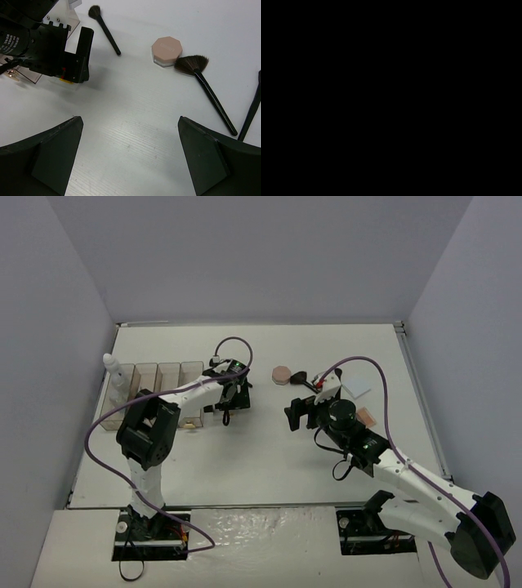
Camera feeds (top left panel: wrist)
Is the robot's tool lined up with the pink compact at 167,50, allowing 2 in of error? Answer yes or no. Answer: no
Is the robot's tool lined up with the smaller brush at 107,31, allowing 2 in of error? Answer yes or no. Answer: no
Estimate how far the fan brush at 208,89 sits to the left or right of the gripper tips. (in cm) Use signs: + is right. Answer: +15.6
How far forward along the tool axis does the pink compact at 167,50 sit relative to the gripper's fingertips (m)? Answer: 0.224
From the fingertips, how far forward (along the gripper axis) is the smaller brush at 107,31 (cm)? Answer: 31.9
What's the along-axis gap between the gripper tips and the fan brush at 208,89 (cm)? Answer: 13.9
